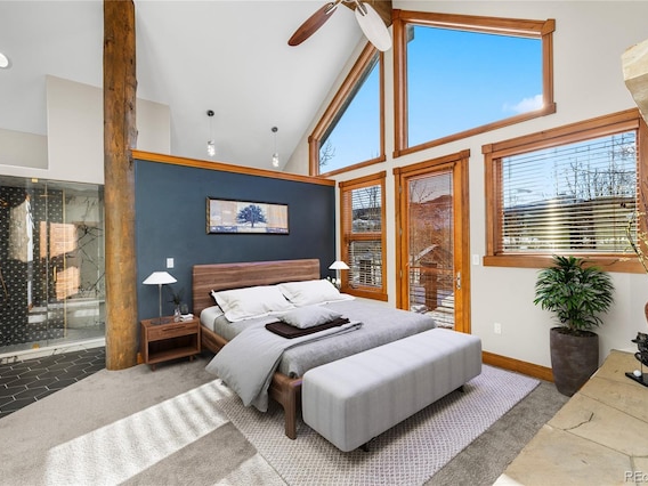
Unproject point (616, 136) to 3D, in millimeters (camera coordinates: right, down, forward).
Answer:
(2554, -929, 2659)

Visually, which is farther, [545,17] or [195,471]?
[545,17]

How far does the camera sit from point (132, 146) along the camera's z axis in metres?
3.72

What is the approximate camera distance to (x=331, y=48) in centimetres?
506

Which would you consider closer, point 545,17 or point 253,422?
point 253,422

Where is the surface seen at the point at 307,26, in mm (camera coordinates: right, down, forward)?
(-152, -2062, 3003)

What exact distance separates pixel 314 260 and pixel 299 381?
293cm

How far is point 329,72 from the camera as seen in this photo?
5442 mm

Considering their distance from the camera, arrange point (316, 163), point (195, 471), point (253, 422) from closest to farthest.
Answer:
point (195, 471) → point (253, 422) → point (316, 163)

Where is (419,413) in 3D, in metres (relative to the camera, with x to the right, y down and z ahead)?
(0.77, 1.37, 2.50)

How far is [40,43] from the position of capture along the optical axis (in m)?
3.73

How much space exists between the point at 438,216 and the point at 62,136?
16.1 feet

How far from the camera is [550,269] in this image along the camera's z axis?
2.82 metres

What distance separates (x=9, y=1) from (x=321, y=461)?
519cm

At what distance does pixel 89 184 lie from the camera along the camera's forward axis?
4.29m

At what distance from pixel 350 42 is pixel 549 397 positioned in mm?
5504

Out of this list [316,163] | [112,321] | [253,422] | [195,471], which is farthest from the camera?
[316,163]

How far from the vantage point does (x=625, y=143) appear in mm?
2607

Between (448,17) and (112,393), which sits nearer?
(112,393)

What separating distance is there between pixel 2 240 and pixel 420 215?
5.17 m

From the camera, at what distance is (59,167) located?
4.09 m

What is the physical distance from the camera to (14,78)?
3931 millimetres

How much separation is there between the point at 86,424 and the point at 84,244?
2772mm
